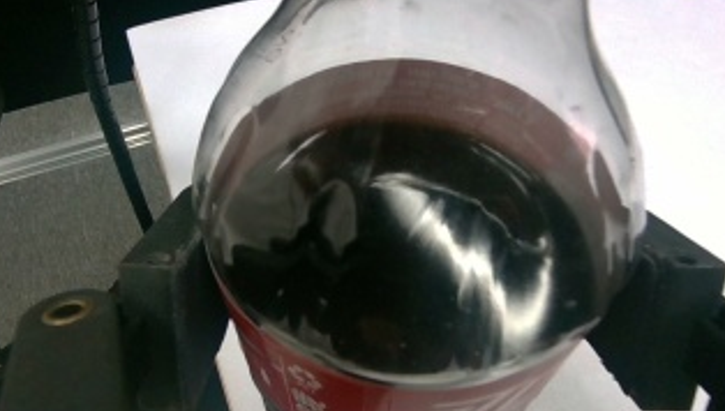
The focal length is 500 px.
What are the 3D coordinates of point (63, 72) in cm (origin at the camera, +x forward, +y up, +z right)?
(89.4, 24.5, -55.2)

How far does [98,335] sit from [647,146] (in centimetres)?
32.9

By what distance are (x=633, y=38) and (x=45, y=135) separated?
4.270 ft

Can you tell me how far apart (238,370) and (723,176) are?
286mm

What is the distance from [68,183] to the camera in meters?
1.121

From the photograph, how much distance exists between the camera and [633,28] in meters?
0.399

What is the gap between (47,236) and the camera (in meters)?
1.021

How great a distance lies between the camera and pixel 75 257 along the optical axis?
990mm

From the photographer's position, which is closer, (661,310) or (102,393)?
(102,393)

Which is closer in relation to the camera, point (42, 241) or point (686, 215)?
point (686, 215)

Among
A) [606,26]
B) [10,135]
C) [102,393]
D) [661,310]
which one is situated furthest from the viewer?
[10,135]

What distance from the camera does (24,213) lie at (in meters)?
1.065

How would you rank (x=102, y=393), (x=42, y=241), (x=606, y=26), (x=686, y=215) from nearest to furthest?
(x=102, y=393) < (x=686, y=215) < (x=606, y=26) < (x=42, y=241)

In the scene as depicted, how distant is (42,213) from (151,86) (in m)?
0.897

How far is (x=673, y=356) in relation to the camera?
7.7 centimetres

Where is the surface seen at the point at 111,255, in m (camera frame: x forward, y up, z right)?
(0.993, -0.099, -0.501)

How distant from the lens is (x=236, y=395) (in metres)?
0.214

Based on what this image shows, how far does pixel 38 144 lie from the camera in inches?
46.91

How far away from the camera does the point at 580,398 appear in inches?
8.45

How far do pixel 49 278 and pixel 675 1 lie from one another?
107.1cm

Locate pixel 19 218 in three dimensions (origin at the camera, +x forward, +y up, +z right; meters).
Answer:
(1.055, -0.027, -0.738)

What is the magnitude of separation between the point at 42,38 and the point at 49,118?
48.8 centimetres
